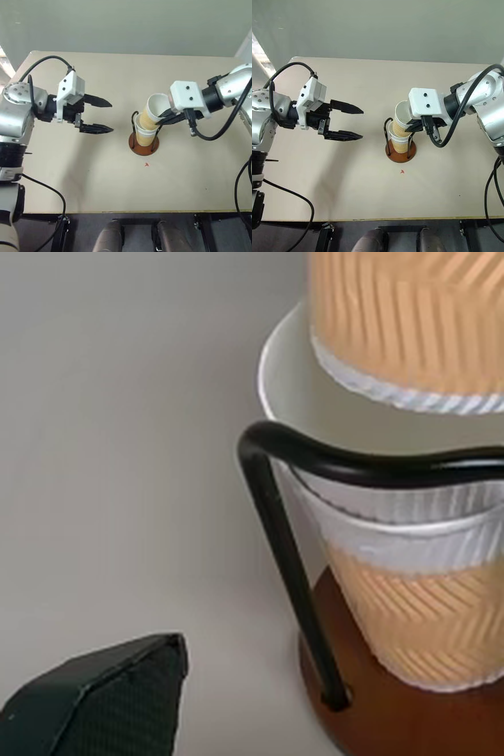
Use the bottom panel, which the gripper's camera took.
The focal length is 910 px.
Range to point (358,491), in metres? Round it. Around 0.18 metres.
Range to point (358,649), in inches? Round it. Approximately 10 inches.
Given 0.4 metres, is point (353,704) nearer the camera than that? Yes.
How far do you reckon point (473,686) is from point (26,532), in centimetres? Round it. 17 centimetres
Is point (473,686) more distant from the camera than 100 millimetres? Yes.
